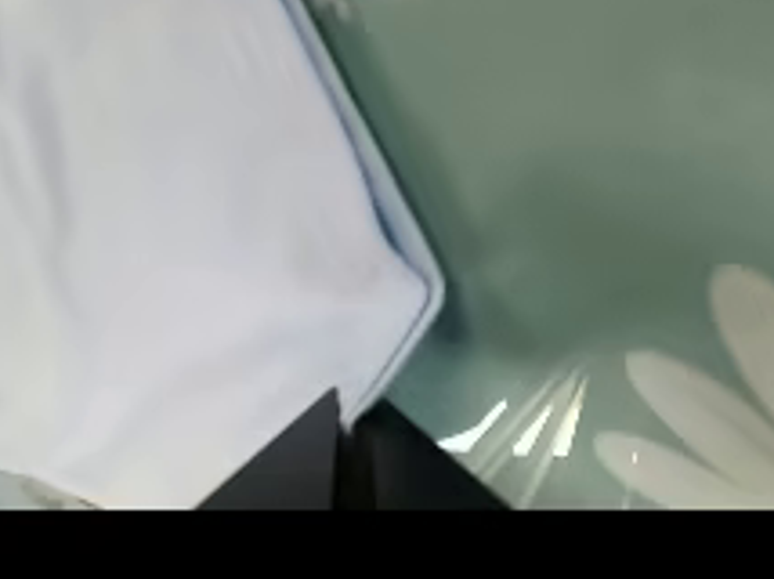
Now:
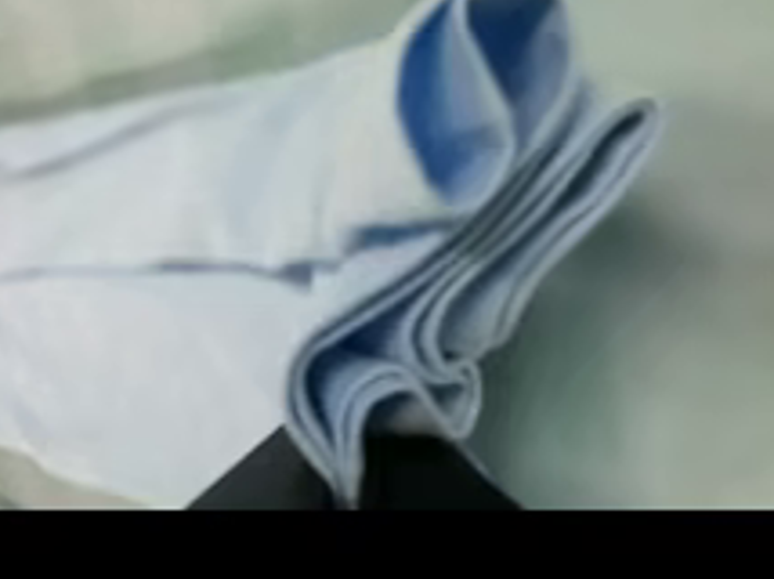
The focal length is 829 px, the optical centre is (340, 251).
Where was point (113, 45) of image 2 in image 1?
out of view
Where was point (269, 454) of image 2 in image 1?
on the gripper
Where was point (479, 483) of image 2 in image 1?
on the gripper
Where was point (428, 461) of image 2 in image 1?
on the gripper
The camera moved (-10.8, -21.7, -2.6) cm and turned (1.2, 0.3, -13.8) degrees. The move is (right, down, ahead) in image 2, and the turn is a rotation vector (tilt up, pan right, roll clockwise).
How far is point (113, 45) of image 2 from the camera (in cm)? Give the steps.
In image 1: out of view, so can't triangulate
Estimated depth ≈ 27.9 cm
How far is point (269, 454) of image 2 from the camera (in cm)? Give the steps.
In image 1: it moves with the camera, so can't triangulate
Estimated depth ≈ 15.1 cm
